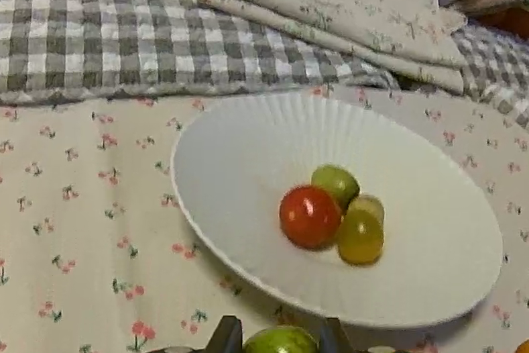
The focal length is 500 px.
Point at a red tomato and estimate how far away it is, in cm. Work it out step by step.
Pixel: (308, 209)
Opposite edges: (280, 205), (337, 228)
Size in pixels = √((337 - 280)² + (228 - 205)²) = 61 px
Actual size ≈ 3.7 cm
Depth = focal length × actual size / size in pixels = 500 × 3.7 / 61 = 30.3 cm
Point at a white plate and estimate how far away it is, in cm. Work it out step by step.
Pixel: (245, 152)
Opposite edges: (181, 133), (491, 288)
Size in pixels = √((491 - 181)² + (288 - 133)²) = 347 px
Actual size ≈ 20.9 cm
Depth = focal length × actual size / size in pixels = 500 × 20.9 / 347 = 30.1 cm
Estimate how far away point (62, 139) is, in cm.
33.4
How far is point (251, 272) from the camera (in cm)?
23.5
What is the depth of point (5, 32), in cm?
34.3
